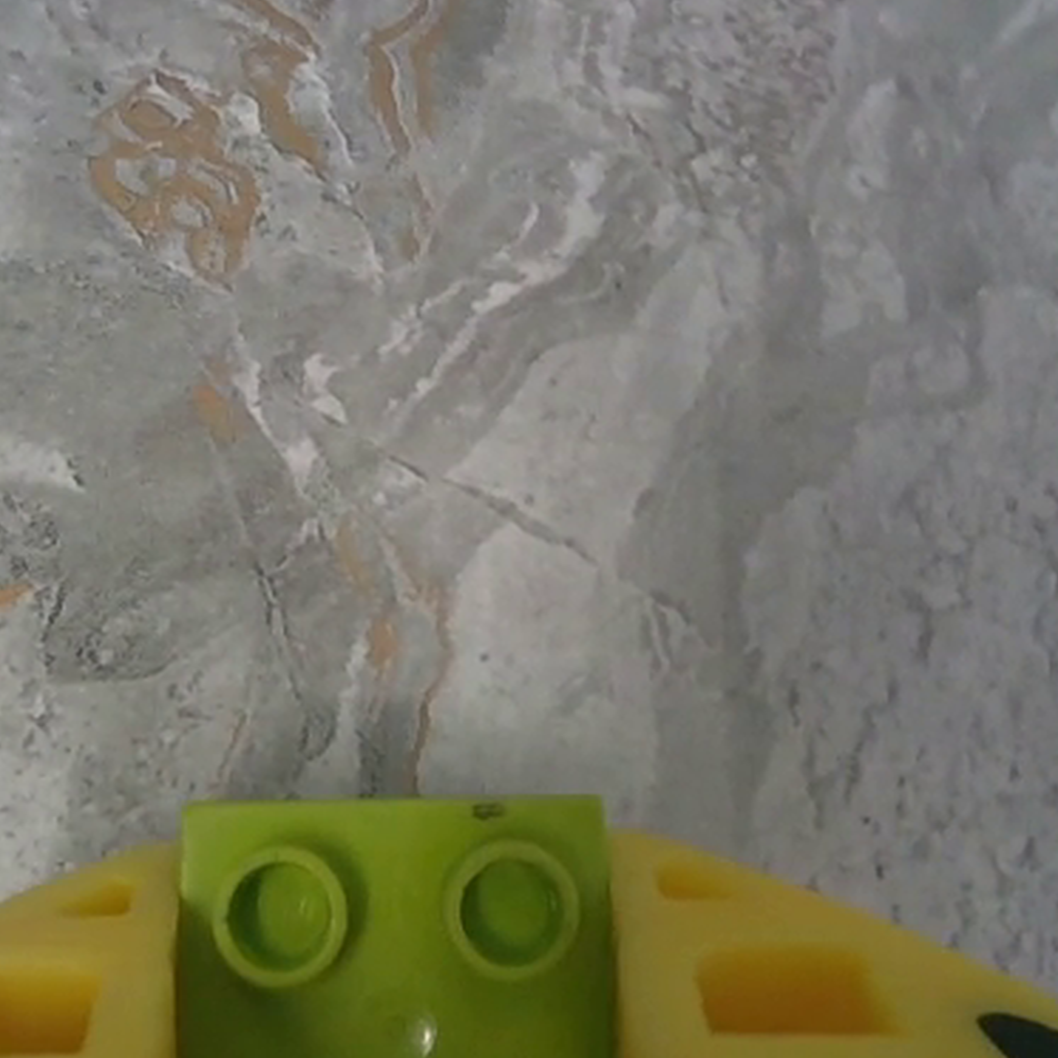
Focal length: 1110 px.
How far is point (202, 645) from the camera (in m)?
0.104
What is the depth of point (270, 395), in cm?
11.1
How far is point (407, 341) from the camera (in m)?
0.114
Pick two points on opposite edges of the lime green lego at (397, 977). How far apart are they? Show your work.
True size ≈ 2.7 cm
Endpoints: (177, 977), (614, 977)
Apparent size = 614 - 177 = 437 px
